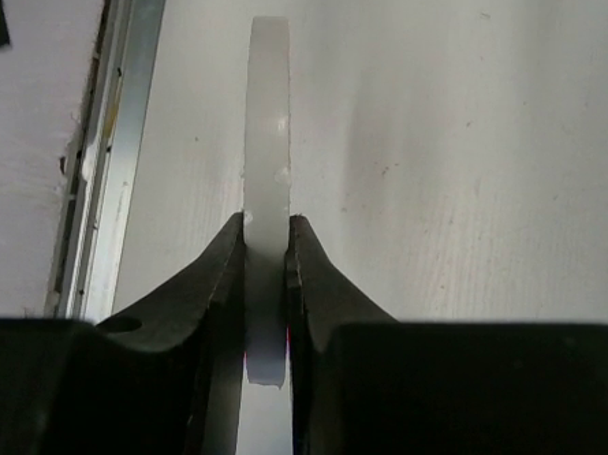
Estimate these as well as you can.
Depth to the white tape roll, please.
Answer:
4.5 inches.
What is the maximum extent of the white tape roll?
Answer:
3.3 inches.
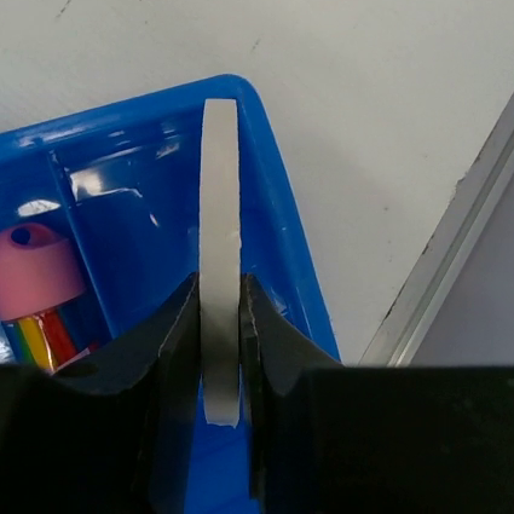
Depth to the white tape roll, please.
Answer:
4.6 inches.
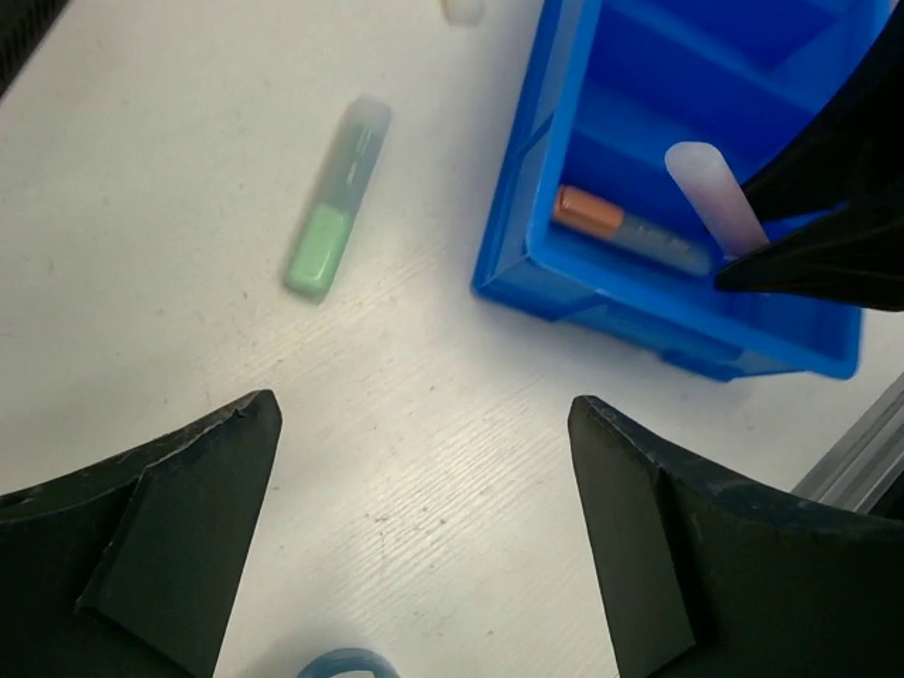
Depth to the pale green marker, please.
Answer:
12.5 inches.
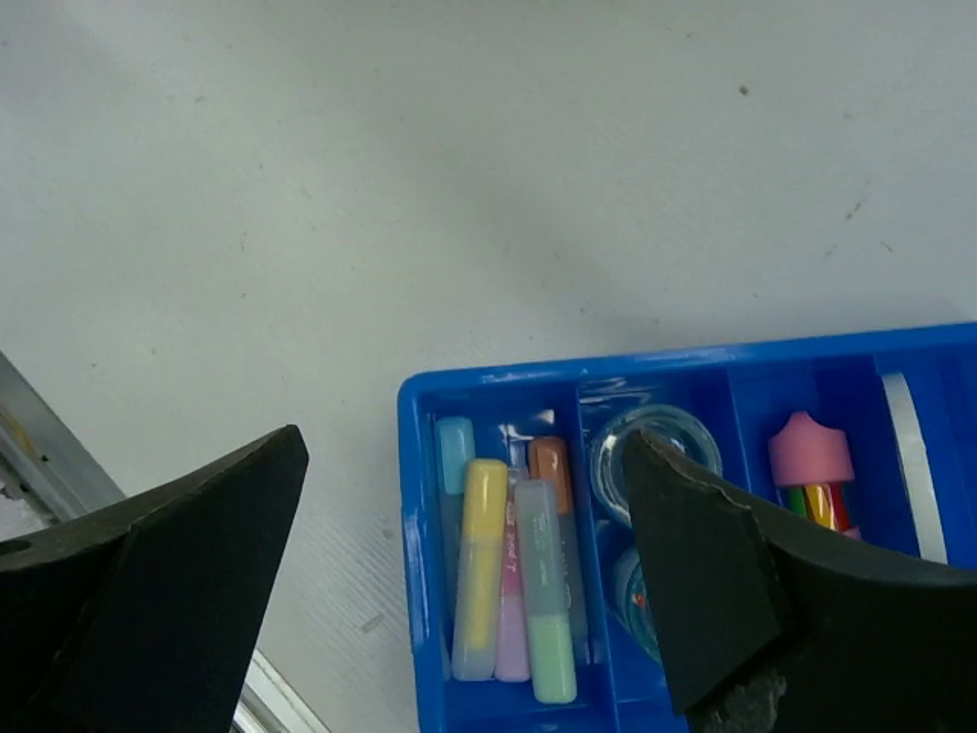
Depth to the yellow marker at (486, 481), please.
Answer:
12.8 inches.
